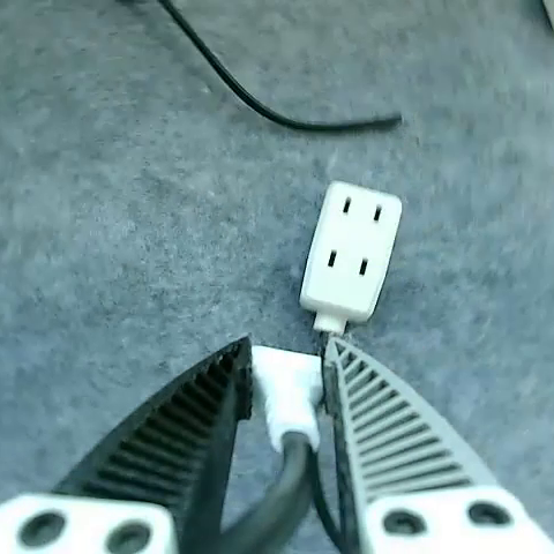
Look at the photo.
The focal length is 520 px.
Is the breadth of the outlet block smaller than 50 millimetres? Yes.
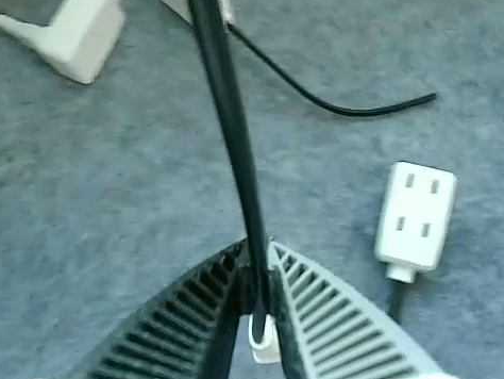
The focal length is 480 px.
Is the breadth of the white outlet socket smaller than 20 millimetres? No.
